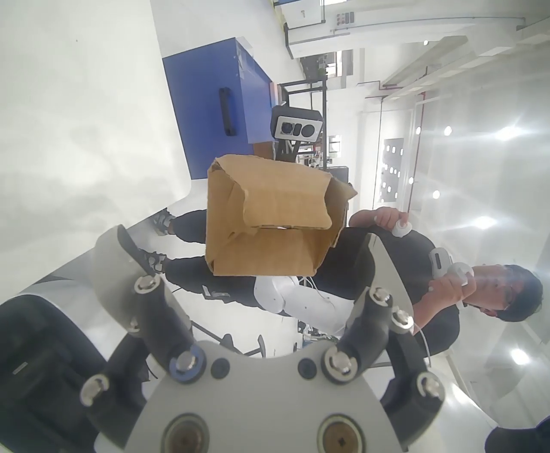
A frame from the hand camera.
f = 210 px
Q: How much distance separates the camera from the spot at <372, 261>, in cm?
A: About 10.4 cm.
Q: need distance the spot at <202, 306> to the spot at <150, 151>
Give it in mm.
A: About 1689 mm.
